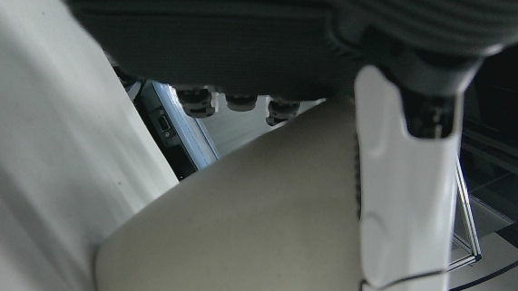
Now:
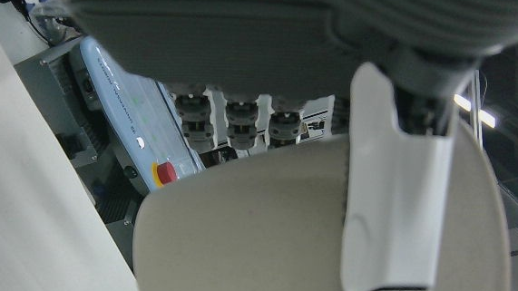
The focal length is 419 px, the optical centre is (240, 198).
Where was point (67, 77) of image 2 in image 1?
[143, 118]
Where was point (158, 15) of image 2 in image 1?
on the gripper
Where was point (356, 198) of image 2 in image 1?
moved
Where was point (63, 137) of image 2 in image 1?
hidden
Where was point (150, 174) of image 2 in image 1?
hidden
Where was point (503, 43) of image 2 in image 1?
on the gripper
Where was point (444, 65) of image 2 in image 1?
on the gripper
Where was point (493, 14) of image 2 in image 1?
on the gripper
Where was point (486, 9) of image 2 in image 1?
on the gripper
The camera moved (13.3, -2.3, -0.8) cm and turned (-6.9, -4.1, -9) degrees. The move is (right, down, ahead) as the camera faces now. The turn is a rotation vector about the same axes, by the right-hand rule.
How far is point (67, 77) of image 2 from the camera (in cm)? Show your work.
Match in image 1: (143, 118)
Lens distortion: small
Without the rotation = (143, 118) rotated by (6.9, 4.1, 9) degrees = (189, 53)
Shift in x = 189 - 67 = 122 px
Pixels from centre = 189 - 240 = -51 px
Depth = (focal length * move right - pixels from centre * move ahead) / shift = (419 * 13.3 - (-51) * (-0.8)) / 122 = (5572.7 - 40.8) / 122 = 5531.9 / 122 = 45.3 cm
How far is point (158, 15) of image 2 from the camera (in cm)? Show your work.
Match in image 1: it moves with the camera, so can't triangulate
Depth by eye ~ 7.6 cm
